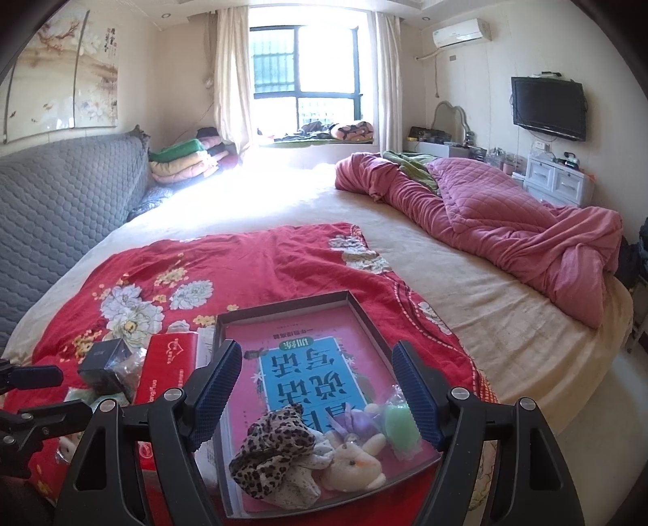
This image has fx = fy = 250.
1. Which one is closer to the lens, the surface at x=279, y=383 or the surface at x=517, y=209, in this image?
It looks like the surface at x=279, y=383 is nearer.
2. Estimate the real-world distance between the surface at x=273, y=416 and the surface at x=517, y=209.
It comes to 78.9 centimetres.
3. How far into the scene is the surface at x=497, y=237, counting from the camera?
Maybe 51.1 centimetres.
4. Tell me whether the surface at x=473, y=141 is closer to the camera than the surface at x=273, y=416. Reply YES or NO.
NO.
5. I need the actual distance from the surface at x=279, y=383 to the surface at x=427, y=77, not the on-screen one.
Roughly 374.8 centimetres in a straight line.
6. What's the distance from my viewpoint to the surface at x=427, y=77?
Close to 229.4 centimetres.
